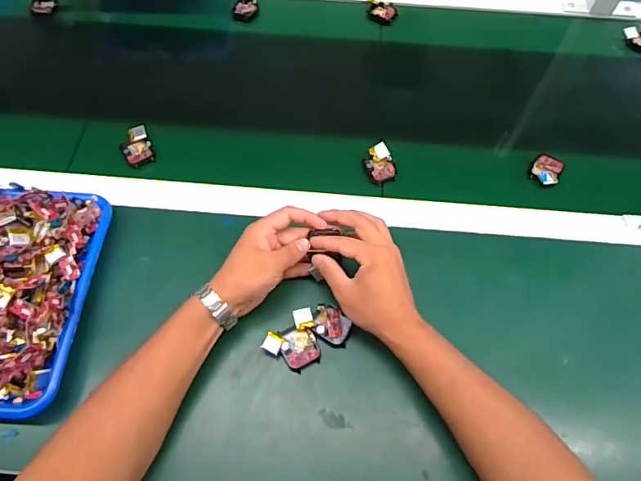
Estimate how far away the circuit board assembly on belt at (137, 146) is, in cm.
60.8
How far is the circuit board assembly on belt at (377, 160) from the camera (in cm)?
60.2
